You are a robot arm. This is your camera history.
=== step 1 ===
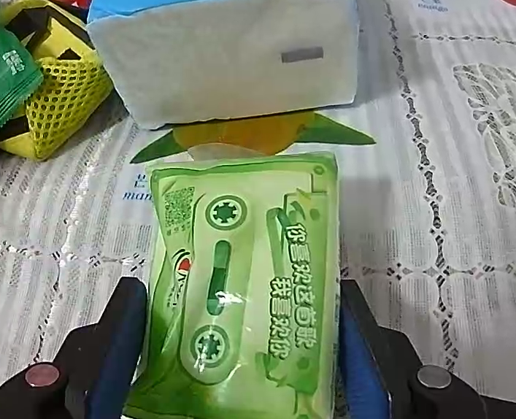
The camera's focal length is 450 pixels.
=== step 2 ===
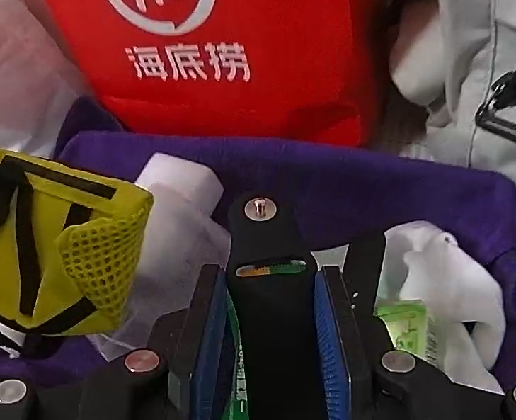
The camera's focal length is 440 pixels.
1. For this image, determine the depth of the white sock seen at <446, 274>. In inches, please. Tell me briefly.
7.4in or so.
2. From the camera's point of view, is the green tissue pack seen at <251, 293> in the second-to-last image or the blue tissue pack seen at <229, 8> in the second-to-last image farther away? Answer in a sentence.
The blue tissue pack sits farther back.
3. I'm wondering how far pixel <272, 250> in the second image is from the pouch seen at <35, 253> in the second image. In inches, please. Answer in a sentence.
My estimate is 4.1in.
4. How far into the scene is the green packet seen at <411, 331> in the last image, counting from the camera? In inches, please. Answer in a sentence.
The depth is 6.9in.
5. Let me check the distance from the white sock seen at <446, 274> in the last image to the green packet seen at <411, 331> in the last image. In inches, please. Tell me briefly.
Around 1.3in.
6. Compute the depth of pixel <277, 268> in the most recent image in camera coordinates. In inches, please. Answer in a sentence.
It's roughly 4.8in from the lens.
